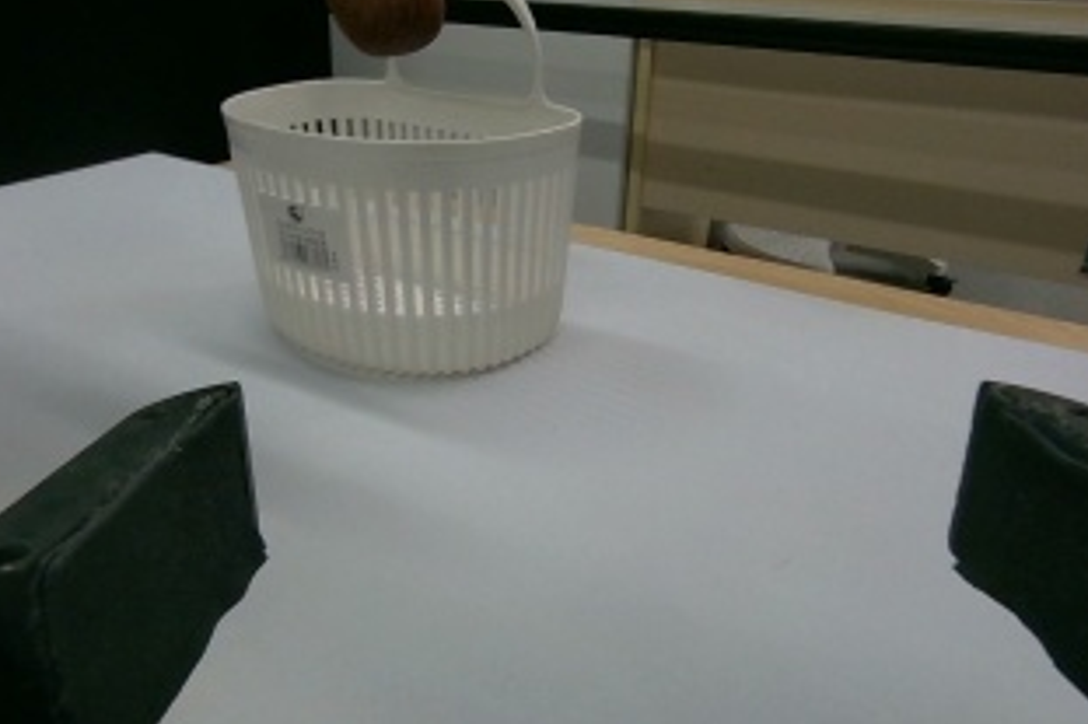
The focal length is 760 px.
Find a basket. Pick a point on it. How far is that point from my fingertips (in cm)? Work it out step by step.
Where the fingertips would meet: pixel (597, 407), depth ≈ 11.2 cm
Basket: pixel (407, 180), depth ≈ 27.6 cm
Ahead = object depth − fingertip depth = 27.6 − 11.2 = 16.4 cm
Right of the fingertips ≈ -5.6 cm
Down from the fingertips ≈ -7.3 cm
Straight-line distance = √(ahead² + right² + down²) = √(16.4² + (-5.6)² + (-7.3)²) = 18.8 cm
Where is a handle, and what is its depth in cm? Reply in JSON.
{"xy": [516, 5], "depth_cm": 32.9}
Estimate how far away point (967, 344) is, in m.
0.366
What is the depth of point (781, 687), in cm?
19.0
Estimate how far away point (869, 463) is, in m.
0.278
